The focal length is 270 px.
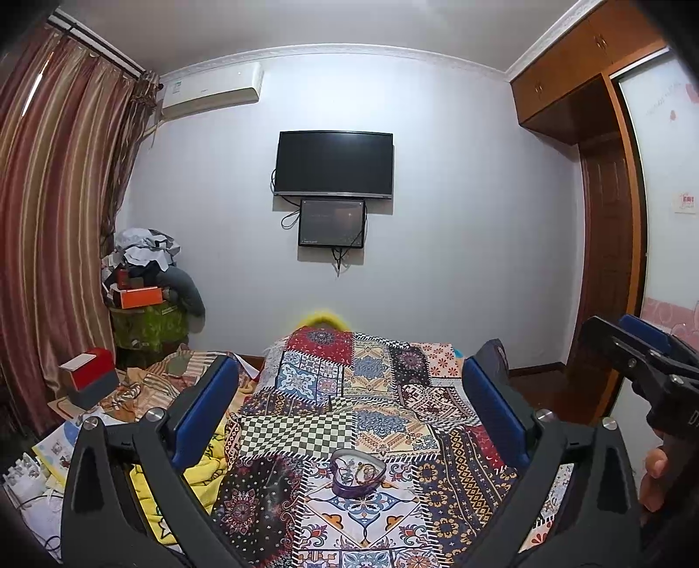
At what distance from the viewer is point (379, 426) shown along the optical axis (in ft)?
1.691

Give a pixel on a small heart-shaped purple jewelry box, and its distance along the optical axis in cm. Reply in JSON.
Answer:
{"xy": [357, 474], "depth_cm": 37.3}

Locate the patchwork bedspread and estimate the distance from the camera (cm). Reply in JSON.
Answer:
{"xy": [393, 415], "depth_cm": 59.8}

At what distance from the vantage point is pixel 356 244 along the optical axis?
1607mm

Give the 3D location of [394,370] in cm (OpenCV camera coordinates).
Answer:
(15.7, 31.6, 90.9)

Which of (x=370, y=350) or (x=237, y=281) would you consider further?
(x=237, y=281)

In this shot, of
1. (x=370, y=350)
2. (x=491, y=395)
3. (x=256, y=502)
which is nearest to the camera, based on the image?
(x=491, y=395)

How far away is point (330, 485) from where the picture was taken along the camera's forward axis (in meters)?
0.363

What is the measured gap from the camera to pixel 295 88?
1.534 metres

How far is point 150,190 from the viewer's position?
1.592m

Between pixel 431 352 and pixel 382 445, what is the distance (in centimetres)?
62.4

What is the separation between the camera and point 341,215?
5.194 ft

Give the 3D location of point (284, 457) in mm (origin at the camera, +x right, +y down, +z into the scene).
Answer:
(-123, 328, 414)

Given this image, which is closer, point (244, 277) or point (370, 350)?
point (370, 350)

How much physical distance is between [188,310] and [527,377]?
2.700 m

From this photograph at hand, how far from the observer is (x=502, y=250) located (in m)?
1.692

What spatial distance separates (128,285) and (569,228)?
127.99 inches

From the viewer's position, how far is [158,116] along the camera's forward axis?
151.0 cm

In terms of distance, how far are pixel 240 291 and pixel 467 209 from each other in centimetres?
163.3
